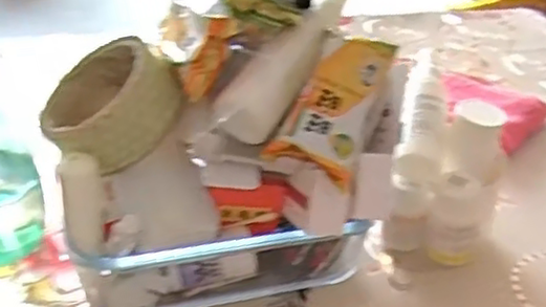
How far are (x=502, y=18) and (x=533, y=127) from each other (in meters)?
0.311

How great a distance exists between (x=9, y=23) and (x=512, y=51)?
1890 mm

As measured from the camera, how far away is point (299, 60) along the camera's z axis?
43.3 centimetres

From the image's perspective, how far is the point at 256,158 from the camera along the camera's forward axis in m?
0.446

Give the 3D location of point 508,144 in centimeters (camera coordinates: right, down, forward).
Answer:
(21.3, -0.9, 63.2)

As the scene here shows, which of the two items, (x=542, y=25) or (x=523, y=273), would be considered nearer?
(x=523, y=273)

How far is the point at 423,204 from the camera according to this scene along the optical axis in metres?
0.511

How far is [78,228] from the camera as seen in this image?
43.0cm

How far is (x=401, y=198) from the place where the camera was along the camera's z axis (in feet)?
1.680

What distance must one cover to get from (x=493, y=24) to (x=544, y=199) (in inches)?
15.43

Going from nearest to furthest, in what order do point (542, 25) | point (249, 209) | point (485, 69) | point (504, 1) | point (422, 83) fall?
point (249, 209), point (422, 83), point (485, 69), point (542, 25), point (504, 1)

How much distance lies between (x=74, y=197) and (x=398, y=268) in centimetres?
23.8

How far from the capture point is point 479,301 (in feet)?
1.616

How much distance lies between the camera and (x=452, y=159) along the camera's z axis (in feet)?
1.654

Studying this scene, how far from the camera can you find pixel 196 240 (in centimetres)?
44.3

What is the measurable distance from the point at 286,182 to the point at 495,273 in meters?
0.179

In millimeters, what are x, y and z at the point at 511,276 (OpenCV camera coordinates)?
(176, 90, 518)

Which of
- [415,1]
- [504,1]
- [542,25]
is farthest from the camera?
[415,1]

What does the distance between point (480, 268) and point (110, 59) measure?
1.006 ft

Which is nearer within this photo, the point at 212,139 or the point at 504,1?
the point at 212,139

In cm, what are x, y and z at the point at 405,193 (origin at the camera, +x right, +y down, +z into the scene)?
(9.6, 2.9, 51.1)

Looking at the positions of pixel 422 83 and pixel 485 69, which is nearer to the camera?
pixel 422 83

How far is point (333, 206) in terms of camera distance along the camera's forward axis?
16.76 inches
